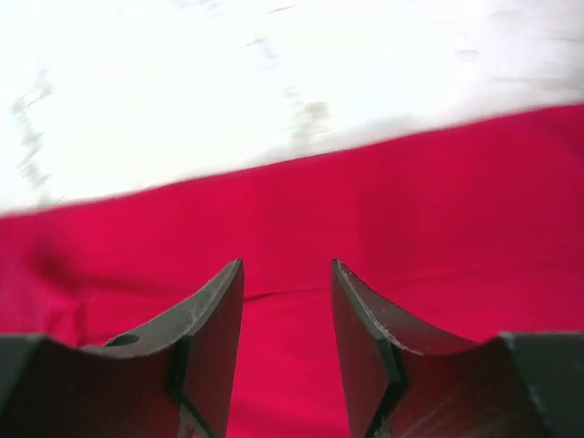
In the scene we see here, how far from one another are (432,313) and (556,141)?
11.8 cm

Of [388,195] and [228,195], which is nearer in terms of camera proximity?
[388,195]

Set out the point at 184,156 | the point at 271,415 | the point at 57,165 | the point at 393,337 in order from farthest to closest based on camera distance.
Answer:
1. the point at 57,165
2. the point at 184,156
3. the point at 271,415
4. the point at 393,337

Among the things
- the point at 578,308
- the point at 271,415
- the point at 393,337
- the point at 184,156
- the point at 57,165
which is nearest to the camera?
the point at 393,337

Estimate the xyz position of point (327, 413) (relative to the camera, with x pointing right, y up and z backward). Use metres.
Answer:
(0.024, -0.128, -0.235)

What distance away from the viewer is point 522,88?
0.20 metres

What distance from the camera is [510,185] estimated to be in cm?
20.3

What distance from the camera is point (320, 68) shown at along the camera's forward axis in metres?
0.25

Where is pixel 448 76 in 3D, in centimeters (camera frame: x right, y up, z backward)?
(9.5, 8.6, -21.7)

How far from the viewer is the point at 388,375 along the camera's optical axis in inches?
2.47

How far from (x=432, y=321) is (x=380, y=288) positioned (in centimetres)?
3.6

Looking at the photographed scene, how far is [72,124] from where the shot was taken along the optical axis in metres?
0.33

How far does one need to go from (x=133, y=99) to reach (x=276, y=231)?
17.4cm

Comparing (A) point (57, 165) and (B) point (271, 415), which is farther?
(A) point (57, 165)

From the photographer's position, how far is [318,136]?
9.65 inches

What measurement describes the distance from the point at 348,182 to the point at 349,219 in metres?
0.03

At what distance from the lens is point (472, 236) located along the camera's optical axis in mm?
209

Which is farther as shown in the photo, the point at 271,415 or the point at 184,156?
the point at 184,156

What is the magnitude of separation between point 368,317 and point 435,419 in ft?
0.12

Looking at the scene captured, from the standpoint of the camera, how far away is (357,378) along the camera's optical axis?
0.305ft

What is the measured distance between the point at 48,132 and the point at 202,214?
0.638 feet

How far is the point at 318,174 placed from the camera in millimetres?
243

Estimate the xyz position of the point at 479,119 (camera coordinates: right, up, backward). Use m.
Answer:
(0.110, 0.058, -0.210)
